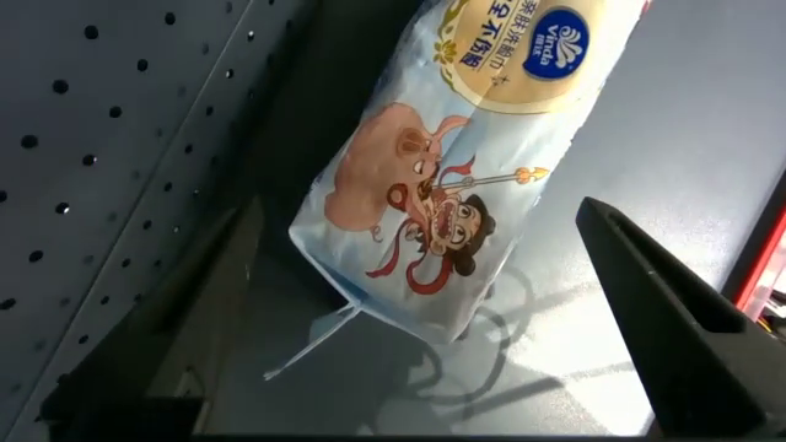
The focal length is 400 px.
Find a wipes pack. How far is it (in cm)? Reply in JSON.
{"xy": [424, 209], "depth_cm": 13.1}
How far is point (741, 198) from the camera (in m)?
0.202
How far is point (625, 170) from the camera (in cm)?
21.4
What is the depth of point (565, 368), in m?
0.217
